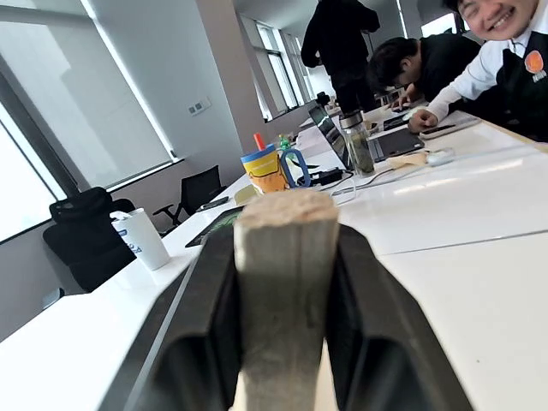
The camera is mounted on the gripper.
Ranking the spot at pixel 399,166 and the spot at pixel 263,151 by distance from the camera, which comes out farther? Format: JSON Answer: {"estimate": "spot at pixel 399,166"}
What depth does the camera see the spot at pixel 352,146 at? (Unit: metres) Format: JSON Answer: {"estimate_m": 0.750}
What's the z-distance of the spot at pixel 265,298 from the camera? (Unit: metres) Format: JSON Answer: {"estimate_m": 0.067}
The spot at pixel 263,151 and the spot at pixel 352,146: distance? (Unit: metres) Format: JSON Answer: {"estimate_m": 0.321}
